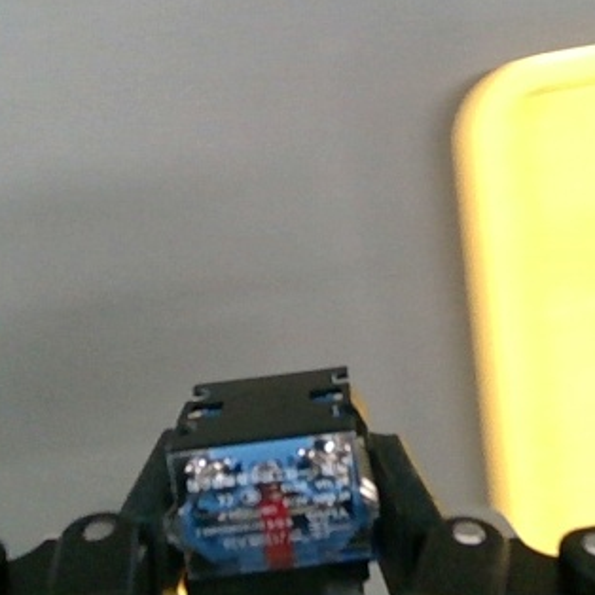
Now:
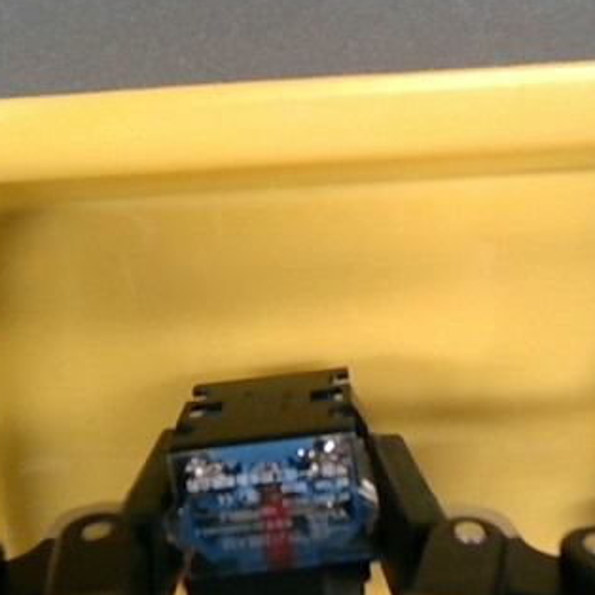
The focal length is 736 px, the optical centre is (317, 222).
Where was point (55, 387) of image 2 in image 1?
[540, 177]
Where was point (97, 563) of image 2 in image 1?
on the gripper
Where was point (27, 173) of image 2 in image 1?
[580, 75]
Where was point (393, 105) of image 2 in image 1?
out of view
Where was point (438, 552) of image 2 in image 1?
on the gripper
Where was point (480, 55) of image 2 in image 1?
out of view
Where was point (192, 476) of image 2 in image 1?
moved
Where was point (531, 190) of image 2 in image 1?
out of view
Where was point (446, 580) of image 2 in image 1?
on the gripper
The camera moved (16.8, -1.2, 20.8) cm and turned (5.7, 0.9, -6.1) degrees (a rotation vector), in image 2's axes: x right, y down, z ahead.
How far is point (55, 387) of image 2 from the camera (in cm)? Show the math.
Match in image 1: (540, 177)
Lens distortion: small
With the camera's turn undone = (540, 177) rotated by (-5.7, -0.9, 6.1) degrees = (527, 273)
Shift in x = 527 - 55 = 472 px
Pixels from centre = 527 - 317 = 210 px
Depth = (focal length × move right - pixels from centre × move ahead) / shift = (736 × 16.8 - 210 × 20.8) / 472 = (12364.8 - 4368) / 472 = 7996.8 / 472 = 16.9 cm
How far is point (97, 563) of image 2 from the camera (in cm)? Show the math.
Match in image 1: it moves with the camera, so can't triangulate
Depth ≈ 10.8 cm
